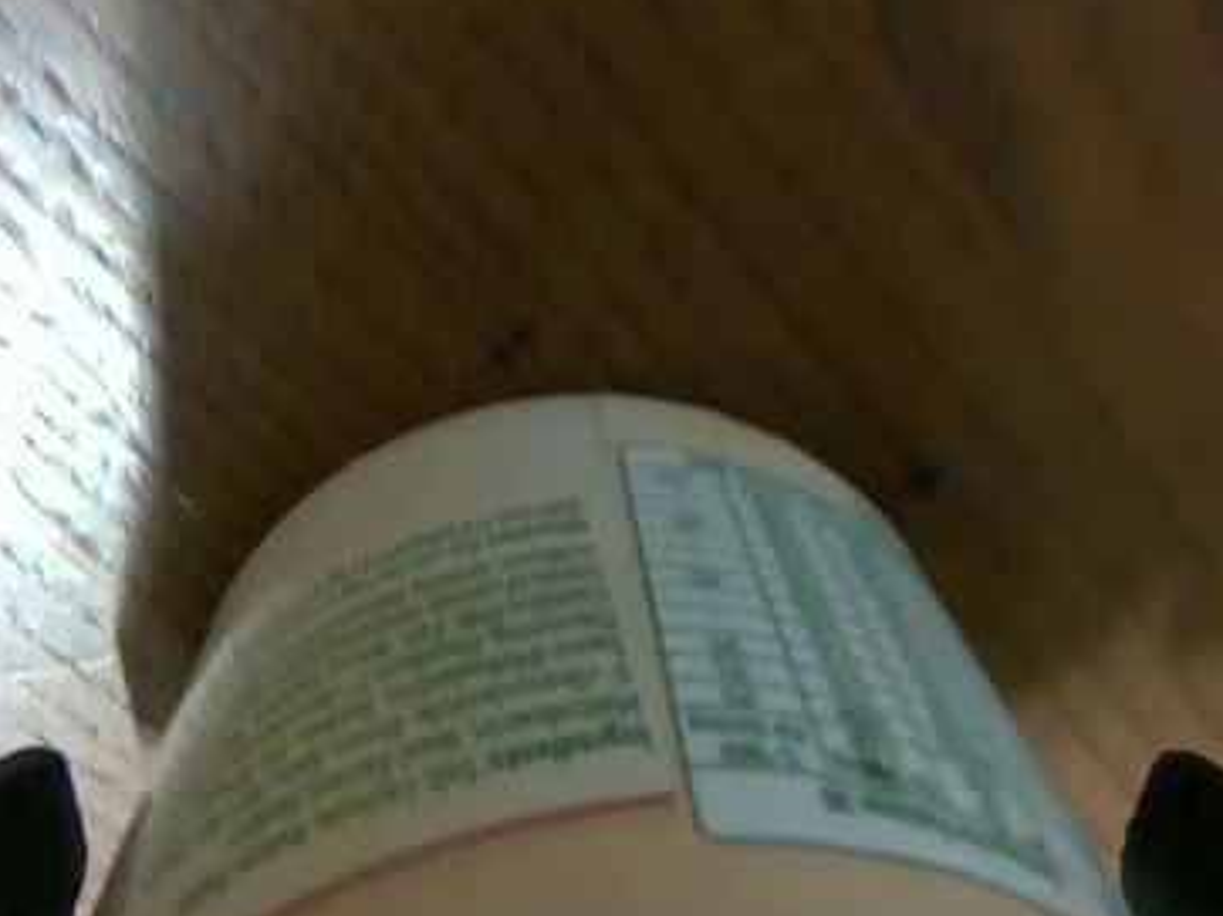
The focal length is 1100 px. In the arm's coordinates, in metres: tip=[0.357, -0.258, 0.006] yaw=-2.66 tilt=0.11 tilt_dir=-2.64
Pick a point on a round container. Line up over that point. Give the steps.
Round container: at (603, 782)
Spot straight below the gripper: (566, 704)
Error right in the image: about -0.002 m
Error up in the image: about 0.029 m, after correcting for the viewing angle (in raw pixels, the point is below the landing spot)
Image right, in the arm's axes = (cos(yaw), sin(yaw)) = (cos(-2.66), sin(-2.66)) = (-0.886, -0.463)
Image up, in the arm's axes = (-sin(yaw), cos(yaw)) = (0.463, -0.886)
Move = error right * image right + error up * image up = -0.002 * (-0.886, -0.463) + 0.029 * (0.463, -0.886) = (0.015, -0.025) m
New position = tip + move = (0.357, -0.258) + (0.015, -0.025) = (0.372, -0.283) m
Distance to move = sqrt(0.015^2 + (-0.025)^2) = 0.029 m
Lined up already (within 0.02 m)? 0.029 >= 0.02, so no
